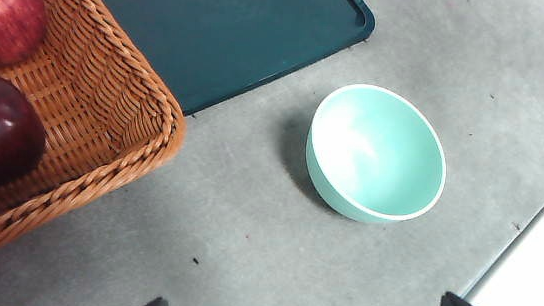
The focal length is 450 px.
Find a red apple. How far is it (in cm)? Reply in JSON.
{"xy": [11, 128], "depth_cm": 25.3}
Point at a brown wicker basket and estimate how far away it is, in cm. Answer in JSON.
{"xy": [111, 117], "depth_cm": 32.4}
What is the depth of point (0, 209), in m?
0.29
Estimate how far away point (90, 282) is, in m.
0.30
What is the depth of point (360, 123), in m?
0.42
